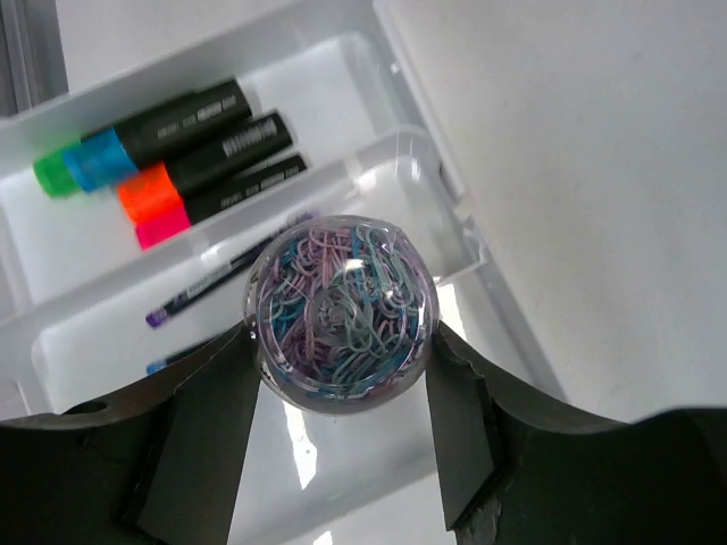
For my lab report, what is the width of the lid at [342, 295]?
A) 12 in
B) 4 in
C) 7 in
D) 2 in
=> D
